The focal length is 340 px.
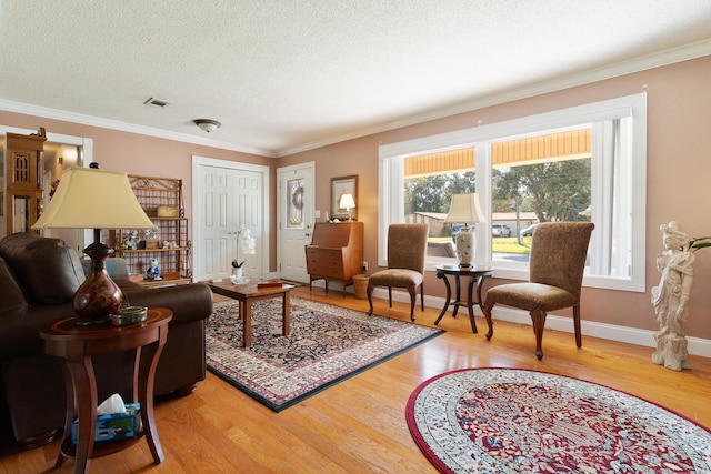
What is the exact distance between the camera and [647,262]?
2.80m

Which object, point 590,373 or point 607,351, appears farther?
point 607,351

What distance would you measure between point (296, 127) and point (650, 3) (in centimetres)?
379

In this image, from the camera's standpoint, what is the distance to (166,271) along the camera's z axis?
16.3 feet

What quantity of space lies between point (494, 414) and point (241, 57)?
313cm

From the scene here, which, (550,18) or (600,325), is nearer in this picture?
(550,18)

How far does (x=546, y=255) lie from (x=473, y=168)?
1406 mm

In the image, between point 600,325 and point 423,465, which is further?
point 600,325

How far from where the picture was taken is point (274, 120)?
4.45m

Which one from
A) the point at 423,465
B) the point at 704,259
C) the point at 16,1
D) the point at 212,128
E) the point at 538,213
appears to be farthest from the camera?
the point at 212,128

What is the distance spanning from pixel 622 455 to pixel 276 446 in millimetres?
1514

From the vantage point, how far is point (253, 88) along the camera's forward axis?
3412 mm

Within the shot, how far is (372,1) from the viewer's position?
6.91 feet

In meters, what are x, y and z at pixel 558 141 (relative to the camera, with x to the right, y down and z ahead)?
(2.04, -0.96, 3.37)

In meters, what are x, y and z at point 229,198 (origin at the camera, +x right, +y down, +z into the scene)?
(-2.17, -0.67, 5.77)

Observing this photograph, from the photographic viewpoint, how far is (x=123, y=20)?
7.51ft

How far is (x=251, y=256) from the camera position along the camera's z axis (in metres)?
6.14

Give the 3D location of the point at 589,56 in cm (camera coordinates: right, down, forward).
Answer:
(192, -149, 276)

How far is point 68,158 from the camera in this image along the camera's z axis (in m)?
5.04

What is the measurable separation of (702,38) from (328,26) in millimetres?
2785

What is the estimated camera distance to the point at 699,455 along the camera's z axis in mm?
1439

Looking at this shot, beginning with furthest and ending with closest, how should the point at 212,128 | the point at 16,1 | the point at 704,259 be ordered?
the point at 212,128 → the point at 704,259 → the point at 16,1

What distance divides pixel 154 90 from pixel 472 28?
10.2 ft
